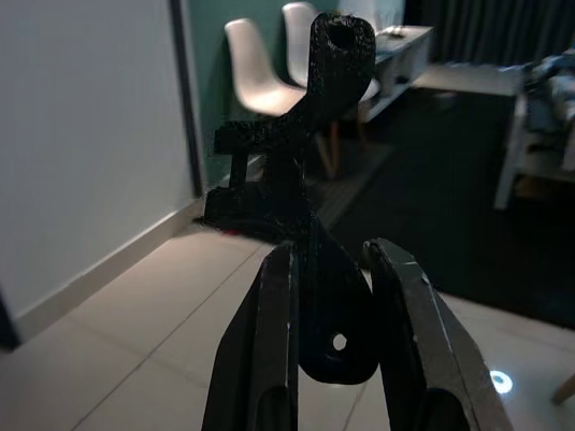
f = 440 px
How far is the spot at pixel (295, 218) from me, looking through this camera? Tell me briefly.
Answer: 4.4 in.
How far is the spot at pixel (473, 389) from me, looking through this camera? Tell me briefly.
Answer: 2.6 in.
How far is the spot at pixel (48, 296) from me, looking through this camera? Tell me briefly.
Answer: 47.2 in.
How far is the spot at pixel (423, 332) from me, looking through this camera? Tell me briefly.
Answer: 2.9 in.
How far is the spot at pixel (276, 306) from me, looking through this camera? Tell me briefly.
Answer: 3.1 in.
